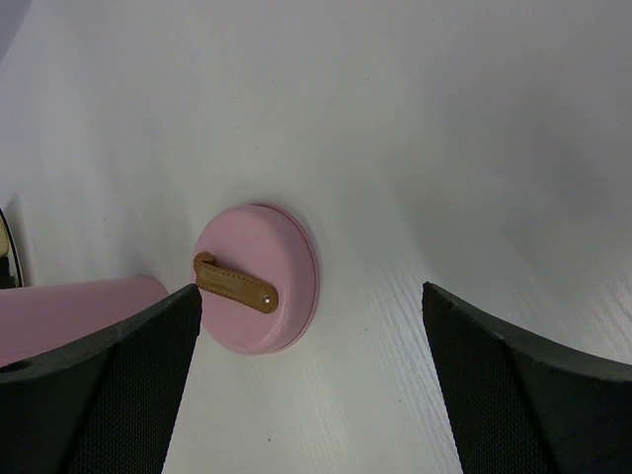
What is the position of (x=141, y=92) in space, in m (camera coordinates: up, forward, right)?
(0.138, 0.364, -0.164)

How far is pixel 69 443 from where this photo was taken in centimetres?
7.0

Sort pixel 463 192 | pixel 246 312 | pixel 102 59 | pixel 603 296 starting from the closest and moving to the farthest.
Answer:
pixel 603 296 → pixel 463 192 → pixel 246 312 → pixel 102 59

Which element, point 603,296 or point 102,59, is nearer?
point 603,296

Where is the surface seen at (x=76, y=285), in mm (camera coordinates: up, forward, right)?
(-38, 300, -186)

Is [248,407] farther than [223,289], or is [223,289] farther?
[248,407]

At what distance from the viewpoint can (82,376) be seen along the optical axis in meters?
0.07

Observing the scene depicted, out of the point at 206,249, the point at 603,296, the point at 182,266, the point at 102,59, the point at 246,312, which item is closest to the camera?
the point at 603,296

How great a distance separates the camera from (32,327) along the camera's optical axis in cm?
25.0

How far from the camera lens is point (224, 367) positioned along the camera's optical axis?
0.993 feet

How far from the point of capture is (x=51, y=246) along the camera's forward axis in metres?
0.48

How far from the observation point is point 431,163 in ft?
0.69

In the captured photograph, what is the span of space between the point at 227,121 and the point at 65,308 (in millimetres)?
180

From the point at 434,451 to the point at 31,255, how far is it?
1.805ft

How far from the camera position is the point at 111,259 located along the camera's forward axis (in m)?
0.40

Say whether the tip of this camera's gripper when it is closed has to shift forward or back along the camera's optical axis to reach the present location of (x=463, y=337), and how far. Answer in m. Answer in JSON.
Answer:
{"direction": "back", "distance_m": 0.042}

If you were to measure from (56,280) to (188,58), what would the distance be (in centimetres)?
32.8

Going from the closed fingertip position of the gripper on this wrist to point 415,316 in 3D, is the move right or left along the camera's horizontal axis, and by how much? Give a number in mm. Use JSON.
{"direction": "right", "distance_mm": 58}

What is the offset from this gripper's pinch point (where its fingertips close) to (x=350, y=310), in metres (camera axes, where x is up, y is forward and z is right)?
(-0.024, 0.089, 0.024)

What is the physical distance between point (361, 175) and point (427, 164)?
40mm

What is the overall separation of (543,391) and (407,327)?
0.490 ft

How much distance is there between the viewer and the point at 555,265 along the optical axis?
17.7cm

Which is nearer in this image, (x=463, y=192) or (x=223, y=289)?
(x=463, y=192)

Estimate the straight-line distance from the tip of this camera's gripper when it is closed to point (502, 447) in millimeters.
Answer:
81

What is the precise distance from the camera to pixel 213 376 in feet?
1.02

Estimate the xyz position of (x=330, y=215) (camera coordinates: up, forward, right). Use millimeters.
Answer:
(14, 245, 10)
